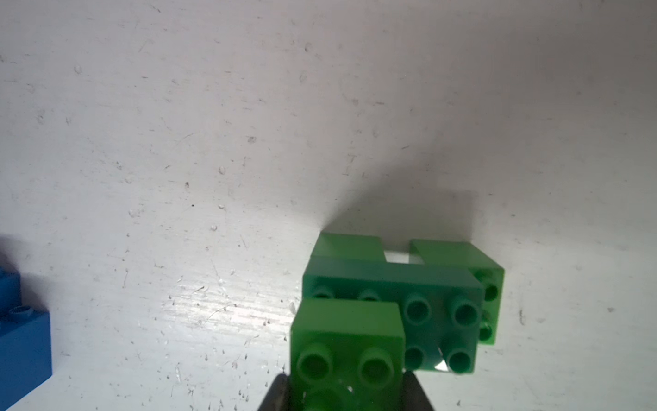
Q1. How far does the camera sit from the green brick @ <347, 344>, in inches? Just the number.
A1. 3

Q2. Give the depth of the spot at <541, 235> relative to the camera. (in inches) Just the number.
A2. 6

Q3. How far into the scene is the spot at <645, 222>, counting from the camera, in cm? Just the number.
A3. 15

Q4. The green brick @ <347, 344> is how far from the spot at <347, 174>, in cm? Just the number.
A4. 9

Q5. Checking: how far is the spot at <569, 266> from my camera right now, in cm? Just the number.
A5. 16

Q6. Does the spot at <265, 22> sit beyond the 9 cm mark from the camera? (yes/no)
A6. yes

